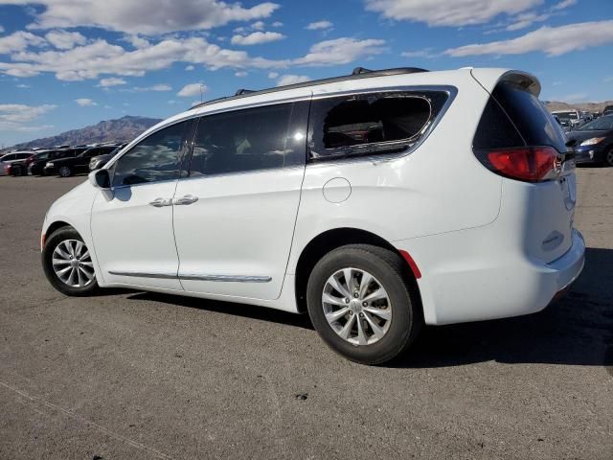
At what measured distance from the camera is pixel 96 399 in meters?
3.22

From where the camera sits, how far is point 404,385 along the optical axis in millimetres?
3244

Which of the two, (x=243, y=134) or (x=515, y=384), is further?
(x=243, y=134)

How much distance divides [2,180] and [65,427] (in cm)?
3279

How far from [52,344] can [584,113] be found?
46914 millimetres

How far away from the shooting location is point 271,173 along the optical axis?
3.81 meters

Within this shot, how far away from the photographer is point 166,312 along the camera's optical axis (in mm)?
4836

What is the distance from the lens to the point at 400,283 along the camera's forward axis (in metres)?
3.26

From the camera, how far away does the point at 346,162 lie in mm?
3490

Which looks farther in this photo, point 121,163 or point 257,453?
point 121,163

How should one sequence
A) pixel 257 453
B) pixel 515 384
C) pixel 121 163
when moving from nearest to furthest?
1. pixel 257 453
2. pixel 515 384
3. pixel 121 163

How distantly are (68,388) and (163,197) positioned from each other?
1663 mm

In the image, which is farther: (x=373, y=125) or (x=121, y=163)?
(x=121, y=163)

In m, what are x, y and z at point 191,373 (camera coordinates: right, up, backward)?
(-0.78, -0.96, -3.55)

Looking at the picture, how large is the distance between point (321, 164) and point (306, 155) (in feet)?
0.51

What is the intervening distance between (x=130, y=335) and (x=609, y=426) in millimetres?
3382

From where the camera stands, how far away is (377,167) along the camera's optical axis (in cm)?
336

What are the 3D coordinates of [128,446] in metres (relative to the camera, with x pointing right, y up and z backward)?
(-0.92, -1.11, -2.73)

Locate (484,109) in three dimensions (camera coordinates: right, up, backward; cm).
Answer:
(107, 72, -317)

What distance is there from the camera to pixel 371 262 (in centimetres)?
335

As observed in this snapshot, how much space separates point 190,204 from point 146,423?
1.79 m

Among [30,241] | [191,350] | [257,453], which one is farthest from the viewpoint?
[30,241]

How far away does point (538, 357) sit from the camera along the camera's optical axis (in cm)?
352
